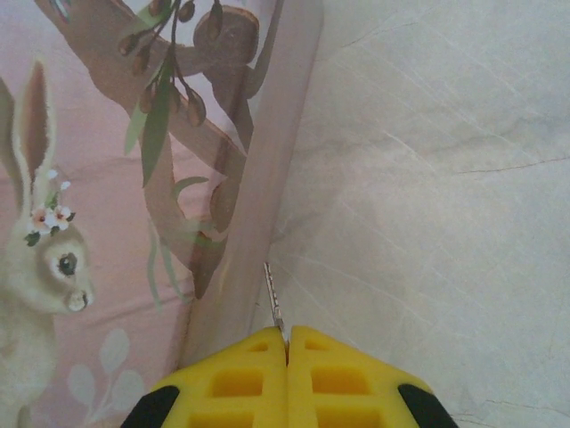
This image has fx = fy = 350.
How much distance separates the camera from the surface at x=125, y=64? Approximately 3.0 in.
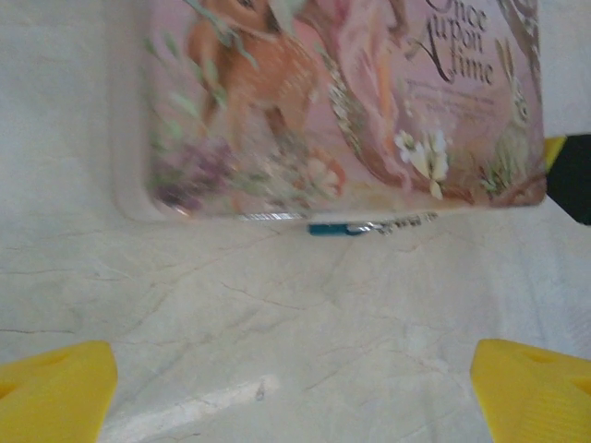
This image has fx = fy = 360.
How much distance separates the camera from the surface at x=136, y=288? Approximately 6.8 in.
